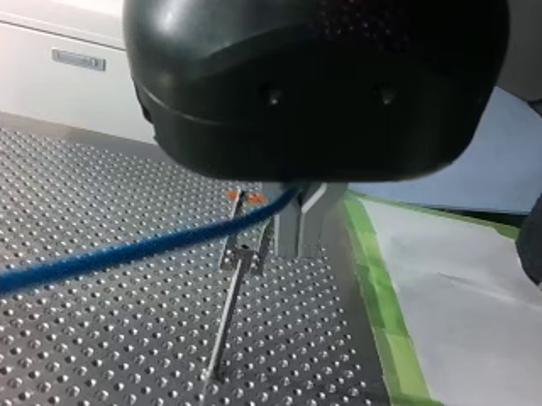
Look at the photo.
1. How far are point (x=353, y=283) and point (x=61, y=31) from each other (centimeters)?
Approximately 92.8 cm
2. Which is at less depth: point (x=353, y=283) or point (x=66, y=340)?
Point (x=66, y=340)
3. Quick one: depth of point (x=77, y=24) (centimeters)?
Approximately 118.3 cm
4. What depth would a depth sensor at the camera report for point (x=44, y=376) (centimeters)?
Approximately 36.8 cm
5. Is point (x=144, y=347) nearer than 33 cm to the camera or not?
No
